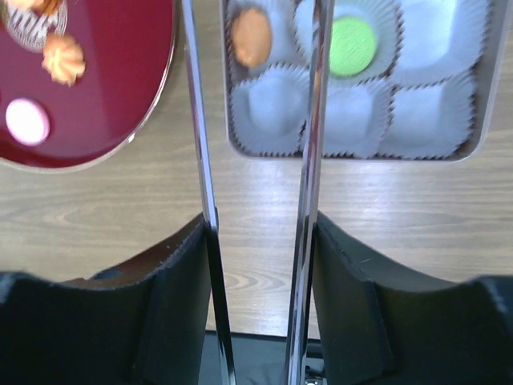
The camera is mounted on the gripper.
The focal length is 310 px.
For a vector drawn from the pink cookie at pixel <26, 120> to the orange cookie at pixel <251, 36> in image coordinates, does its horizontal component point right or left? Right
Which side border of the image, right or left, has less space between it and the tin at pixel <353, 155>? Right
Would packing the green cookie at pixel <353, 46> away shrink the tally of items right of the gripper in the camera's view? Yes
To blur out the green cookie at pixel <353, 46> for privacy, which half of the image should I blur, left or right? Right
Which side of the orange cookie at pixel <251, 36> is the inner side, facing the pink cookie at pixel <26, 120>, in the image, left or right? Left
